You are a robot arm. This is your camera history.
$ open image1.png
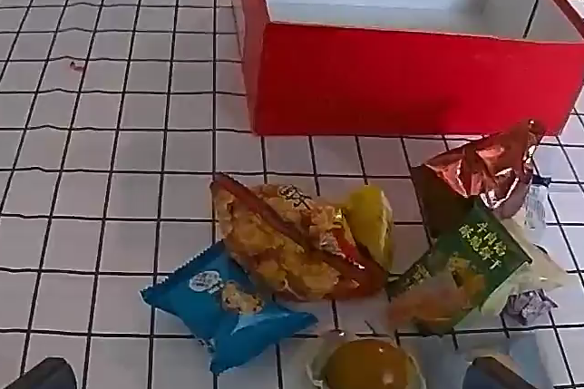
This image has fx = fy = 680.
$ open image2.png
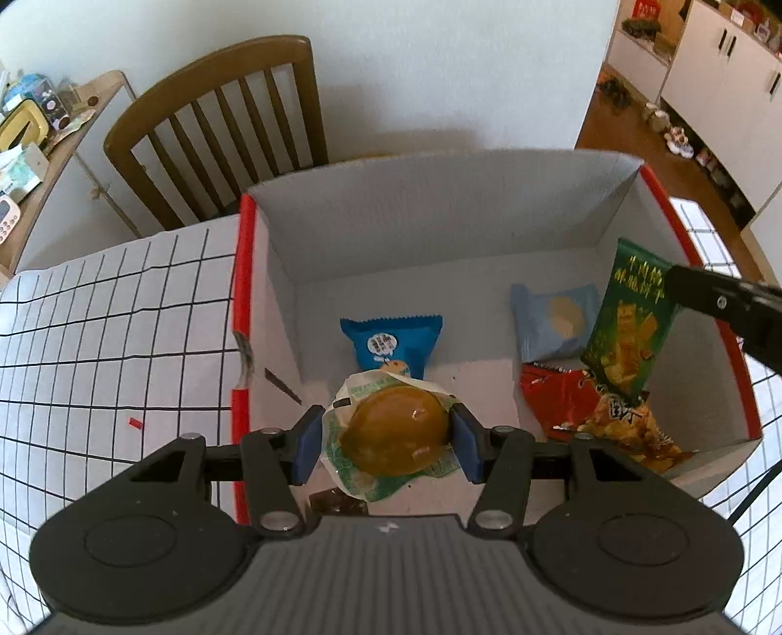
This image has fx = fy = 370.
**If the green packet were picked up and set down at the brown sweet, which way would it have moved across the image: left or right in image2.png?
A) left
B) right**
A)

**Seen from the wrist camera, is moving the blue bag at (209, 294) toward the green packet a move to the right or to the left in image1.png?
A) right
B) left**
A)

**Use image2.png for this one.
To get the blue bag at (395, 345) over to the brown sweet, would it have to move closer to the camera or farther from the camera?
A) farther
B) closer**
B)

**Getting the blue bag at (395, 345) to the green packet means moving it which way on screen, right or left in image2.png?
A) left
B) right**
B)

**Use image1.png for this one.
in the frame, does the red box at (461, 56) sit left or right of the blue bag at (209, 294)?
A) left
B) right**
B)

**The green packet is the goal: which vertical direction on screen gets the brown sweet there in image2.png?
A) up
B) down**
A)

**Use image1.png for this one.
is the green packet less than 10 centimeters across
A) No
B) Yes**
B)

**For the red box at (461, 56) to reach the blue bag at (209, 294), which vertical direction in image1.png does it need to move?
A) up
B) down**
B)

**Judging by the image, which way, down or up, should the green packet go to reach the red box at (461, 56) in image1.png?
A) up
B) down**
A)

